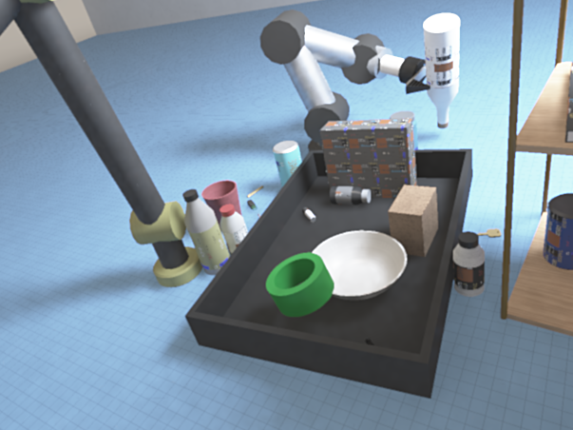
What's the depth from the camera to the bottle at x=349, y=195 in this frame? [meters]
1.046
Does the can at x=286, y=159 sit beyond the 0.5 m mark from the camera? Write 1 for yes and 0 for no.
1
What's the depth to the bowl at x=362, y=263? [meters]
0.881
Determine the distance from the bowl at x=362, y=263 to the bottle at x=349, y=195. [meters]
0.216
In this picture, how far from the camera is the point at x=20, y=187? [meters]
1.662
